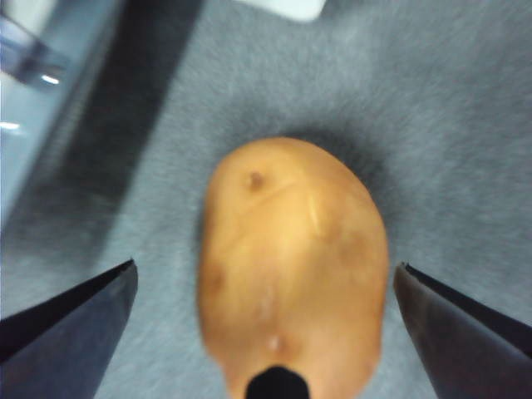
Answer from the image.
Operator: In the wrist camera's image, what's the vertical gap between the potato and the gripper's pointing direction? Reply in plain English.
Robot: Shift 2.0 centimeters up to line up.
